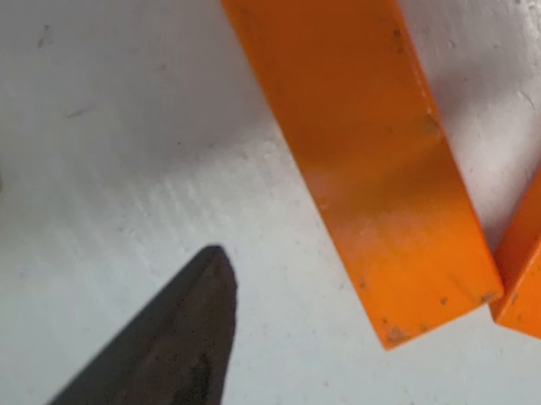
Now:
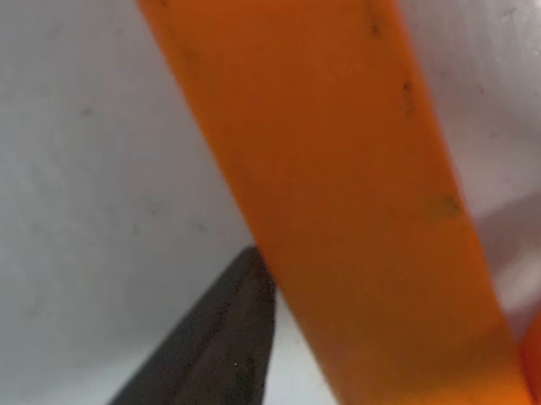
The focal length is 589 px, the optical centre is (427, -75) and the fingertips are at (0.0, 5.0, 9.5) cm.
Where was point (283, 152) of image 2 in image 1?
[309, 79]
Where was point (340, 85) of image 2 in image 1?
[348, 29]
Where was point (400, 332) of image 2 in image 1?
[396, 218]
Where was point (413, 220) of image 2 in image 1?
[403, 134]
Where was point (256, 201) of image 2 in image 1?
[288, 118]
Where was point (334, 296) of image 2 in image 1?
[345, 190]
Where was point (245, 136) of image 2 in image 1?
[282, 67]
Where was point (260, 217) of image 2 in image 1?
[291, 130]
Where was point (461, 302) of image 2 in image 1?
[441, 193]
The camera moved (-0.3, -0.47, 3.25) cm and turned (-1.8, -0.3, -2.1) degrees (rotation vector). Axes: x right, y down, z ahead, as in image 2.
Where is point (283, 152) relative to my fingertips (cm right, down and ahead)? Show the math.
In image 1: (309, 79)
Lens distortion: small
Corrected for the turn = (309, 79) rotated by (1.8, 0.3, 2.1) degrees = (308, 55)
Parallax in y = 55 - 152 = -97 px
Pixels from centre = 55 - (-75) = 130 px
Depth = (focal length * move down - pixels from centre * move ahead) / parallax = (589 * (-0.47) - 130 * 3.25) / (-97) = (-276.83 - 422.5) / (-97) = -699.33 / (-97) = 7.2 cm
Right of the camera: about -1.8 cm
Down from the camera: about 2.6 cm
Offset = (right, down, depth) - fingertips = (-1.8, 2.6, 7.2) - (0.0, 5.0, 9.5) = (-1.8, -2.4, -2.3) cm
Between the fingers? no
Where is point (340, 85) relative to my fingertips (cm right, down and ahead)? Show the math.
In image 1: (348, 29)
Lens distortion: small
Corrected for the turn = (348, 29) rotated by (1.8, 0.3, 2.1) degrees = (348, 7)
Parallax in y = 7 - 85 = -78 px
Pixels from centre = 7 - (-75) = 82 px
Depth = (focal length * move down - pixels from centre * move ahead) / parallax = (589 * (-0.47) - 82 * 3.25) / (-78) = (-276.83 - 266.5) / (-78) = -543.33 / (-78) = 7.0 cm
Right of the camera = (x - centre x) * depth / focal length = (340 - 427) * 7.0 / 589 = -1.0 cm
Down from the camera = (y - centre y) * depth / focal length = (85 - (-75)) * 7.0 / 589 = 1.9 cm
Offset = (right, down, depth) - fingertips = (-1.0, 1.9, 7.0) - (0.0, 5.0, 9.5) = (-1.0, -3.1, -2.5) cm
Between the fingers? no
